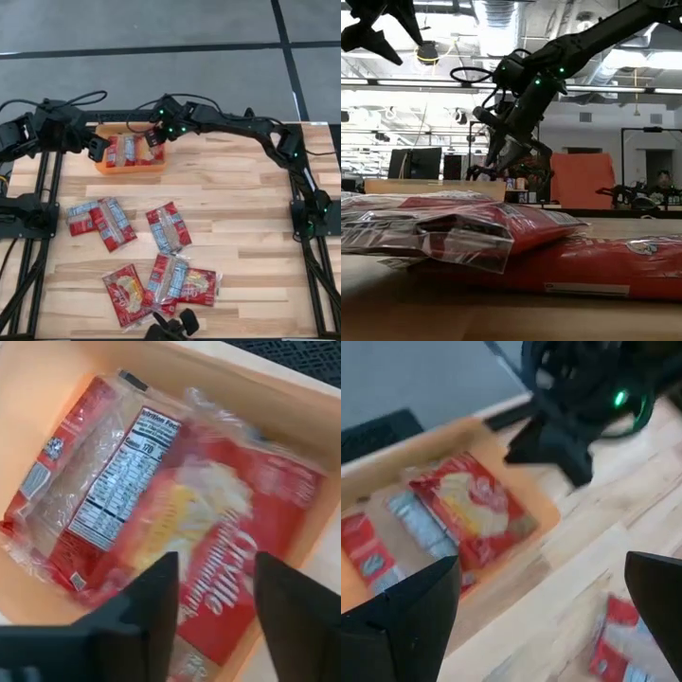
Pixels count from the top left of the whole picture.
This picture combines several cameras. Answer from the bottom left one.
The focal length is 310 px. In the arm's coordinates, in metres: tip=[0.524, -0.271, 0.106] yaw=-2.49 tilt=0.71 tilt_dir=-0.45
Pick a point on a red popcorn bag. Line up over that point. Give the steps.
Red popcorn bag: at (227, 564)
Going straight down, the gripper lands at: (255, 576)
Error right in the picture ≈ -0.017 m
Error up in the picture ≈ 0.008 m
Picture right, in the arm's axes = (cos(yaw), sin(yaw)) = (cos(-2.49), sin(-2.49)) = (-0.795, -0.606)
Picture up, in the arm's axes = (-sin(yaw), cos(yaw)) = (0.606, -0.795)
Move = error right * picture right + error up * picture up = -0.017 * (-0.795, -0.606) + 0.008 * (0.606, -0.795) = (0.018, 0.004) m
Target = tip + move = (0.524, -0.271) + (0.018, 0.004) = (0.542, -0.267) m
Length of the move = sqrt(0.018^2 + 0.004^2) = 0.018 m
Lined up to begin with (within 0.02 m)? 0.018 < 0.02, so yes
